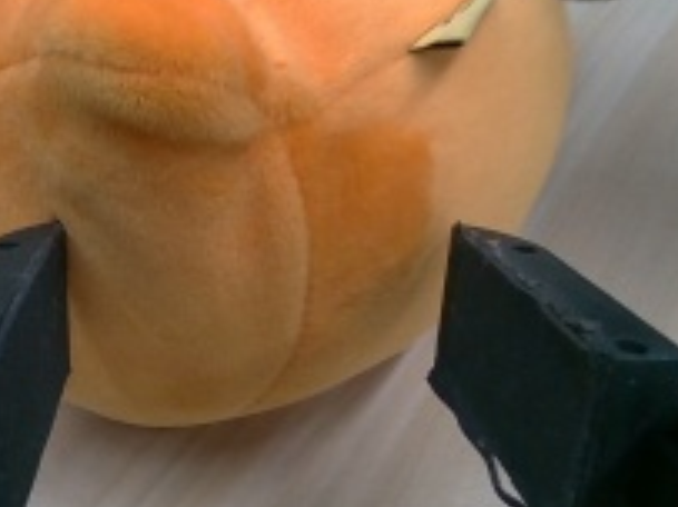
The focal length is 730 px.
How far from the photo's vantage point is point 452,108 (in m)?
0.12

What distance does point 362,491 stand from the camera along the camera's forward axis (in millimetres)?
150

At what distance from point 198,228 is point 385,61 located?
38mm

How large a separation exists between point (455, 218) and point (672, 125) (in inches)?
6.29

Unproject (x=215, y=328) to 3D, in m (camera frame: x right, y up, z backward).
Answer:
(-0.020, -0.012, -0.114)

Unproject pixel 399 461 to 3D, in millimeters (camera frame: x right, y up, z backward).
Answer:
(12, -43, -155)

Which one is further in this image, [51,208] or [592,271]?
[592,271]

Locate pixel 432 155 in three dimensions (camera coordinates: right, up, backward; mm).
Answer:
(13, 15, -112)

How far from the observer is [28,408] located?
76mm

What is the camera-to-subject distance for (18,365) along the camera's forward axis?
0.07 m

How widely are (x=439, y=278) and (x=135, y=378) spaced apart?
5.0 centimetres

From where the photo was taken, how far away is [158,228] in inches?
4.16

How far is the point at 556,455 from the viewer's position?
0.08m

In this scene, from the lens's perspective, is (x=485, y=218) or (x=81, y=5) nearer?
(x=81, y=5)

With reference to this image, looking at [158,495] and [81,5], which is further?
[158,495]

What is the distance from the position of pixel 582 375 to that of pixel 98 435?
10.8 centimetres

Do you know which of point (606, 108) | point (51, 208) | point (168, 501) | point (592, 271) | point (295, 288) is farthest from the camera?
point (606, 108)

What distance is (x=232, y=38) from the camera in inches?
3.89

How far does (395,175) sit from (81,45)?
0.05m

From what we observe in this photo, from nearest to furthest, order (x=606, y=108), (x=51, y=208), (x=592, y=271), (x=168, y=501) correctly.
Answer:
(x=51, y=208)
(x=168, y=501)
(x=592, y=271)
(x=606, y=108)

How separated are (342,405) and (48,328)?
8.8 cm

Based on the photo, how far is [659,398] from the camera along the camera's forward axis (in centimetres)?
7.4

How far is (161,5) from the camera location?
97 mm
